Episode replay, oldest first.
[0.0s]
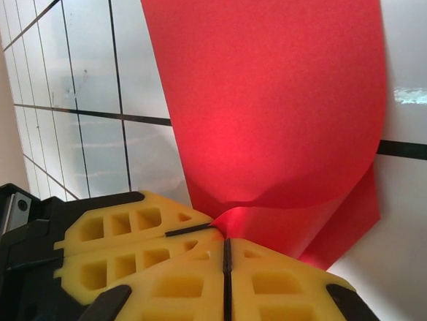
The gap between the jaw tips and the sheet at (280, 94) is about 5.5cm.
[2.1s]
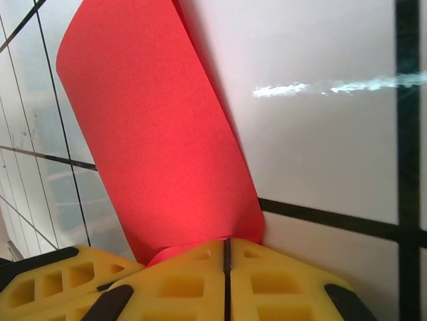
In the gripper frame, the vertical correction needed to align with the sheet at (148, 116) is 3.4cm up.
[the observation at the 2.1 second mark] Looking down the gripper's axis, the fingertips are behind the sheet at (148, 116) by 3.6cm.
